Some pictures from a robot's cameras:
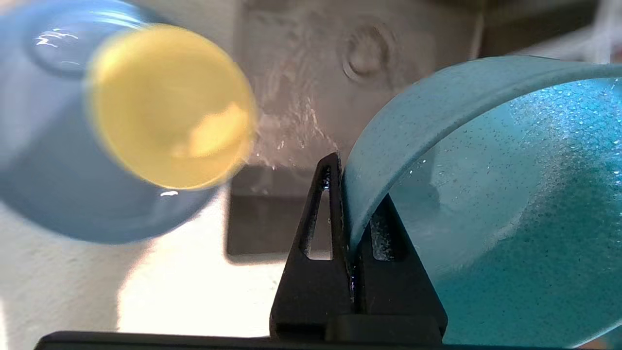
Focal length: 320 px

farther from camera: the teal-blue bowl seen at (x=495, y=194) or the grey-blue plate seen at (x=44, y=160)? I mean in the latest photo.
The grey-blue plate.
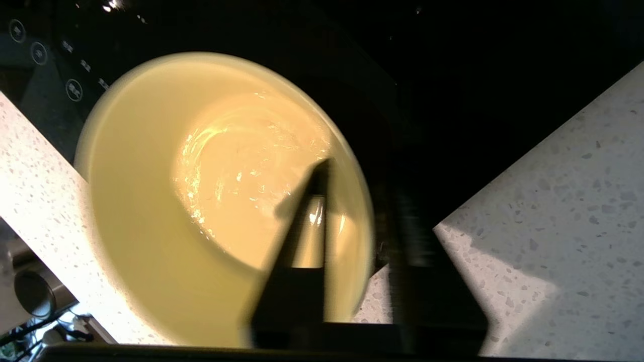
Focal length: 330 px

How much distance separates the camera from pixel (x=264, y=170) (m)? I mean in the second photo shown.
0.162 m.
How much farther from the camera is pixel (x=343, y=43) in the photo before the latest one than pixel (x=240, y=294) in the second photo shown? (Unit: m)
0.393 m.
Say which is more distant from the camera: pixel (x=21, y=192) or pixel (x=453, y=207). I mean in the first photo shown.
Pixel (x=21, y=192).
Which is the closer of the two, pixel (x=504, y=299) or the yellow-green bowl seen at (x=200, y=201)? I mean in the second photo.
Pixel (x=504, y=299).
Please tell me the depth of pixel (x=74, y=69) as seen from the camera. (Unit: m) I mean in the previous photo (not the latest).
0.254 m.
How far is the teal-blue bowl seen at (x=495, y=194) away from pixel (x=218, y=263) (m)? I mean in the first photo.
0.283 m.
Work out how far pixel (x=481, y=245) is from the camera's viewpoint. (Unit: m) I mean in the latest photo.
0.152 m.
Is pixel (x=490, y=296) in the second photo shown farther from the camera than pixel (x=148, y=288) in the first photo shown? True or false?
False.
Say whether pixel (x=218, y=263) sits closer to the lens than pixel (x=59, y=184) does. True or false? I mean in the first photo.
False.
